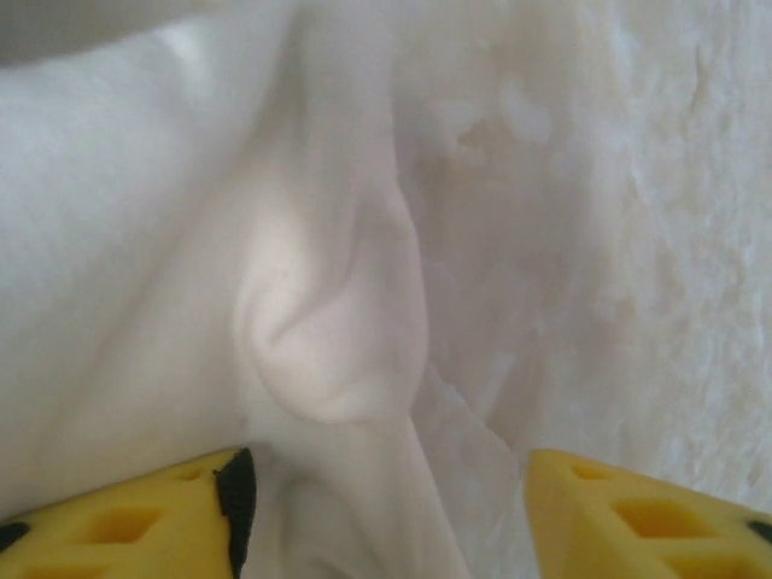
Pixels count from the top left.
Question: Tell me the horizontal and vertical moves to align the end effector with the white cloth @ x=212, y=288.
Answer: Just 4.1 centimeters left and 2.5 centimeters up.

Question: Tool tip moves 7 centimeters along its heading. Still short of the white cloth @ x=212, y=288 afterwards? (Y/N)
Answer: N

